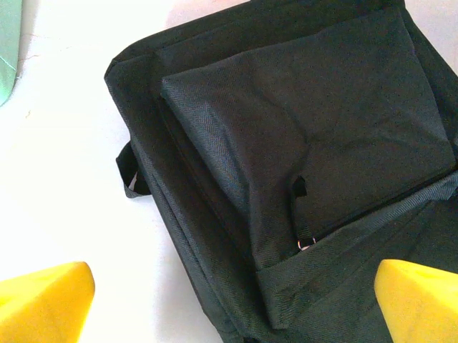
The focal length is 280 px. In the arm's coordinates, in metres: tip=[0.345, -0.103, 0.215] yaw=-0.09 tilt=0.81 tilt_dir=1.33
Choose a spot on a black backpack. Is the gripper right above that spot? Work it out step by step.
Black backpack: at (291, 148)
Where the gripper would land: (213, 270)
Gap right in the image ~ 0.056 m
Gap up in the image ~ 0.084 m
Image right, in the arm's axes = (cos(yaw), sin(yaw)) = (cos(-0.09), sin(-0.09)) = (0.996, -0.090)
Image up, in the arm's axes = (-sin(yaw), cos(yaw)) = (0.090, 0.996)
Move = gap right * image right + gap up * image up = 0.056 * (0.996, -0.090) + 0.084 * (0.090, 0.996) = (0.063, 0.079) m
Target = tip + move = (0.345, -0.103) + (0.063, 0.079) = (0.408, -0.024) m
Distance to move = sqrt(0.063**2 + 0.079**2) = 0.101 m
Lined up (within 0.02 m)? 0.101 >= 0.02, so no
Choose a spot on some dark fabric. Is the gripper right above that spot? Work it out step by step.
Dark fabric: at (205, 225)
Where the gripper would land: (213, 270)
Gap right in the image ~ -0.006 m
Gap up in the image ~ 0.028 m
Image right, in the arm's axes = (cos(yaw), sin(yaw)) = (cos(-0.09), sin(-0.09)) = (0.996, -0.090)
Image up, in the arm's axes = (-sin(yaw), cos(yaw)) = (0.090, 0.996)
Move = gap right * image right + gap up * image up = -0.006 * (0.996, -0.090) + 0.028 * (0.090, 0.996) = (-0.003, 0.028) m
Target = tip + move = (0.345, -0.103) + (-0.003, 0.028) = (0.342, -0.075) m
Distance to move = sqrt((-0.003)**2 + 0.028**2) = 0.028 m
Lined up (within 0.02 m)? 0.028 >= 0.02, so no
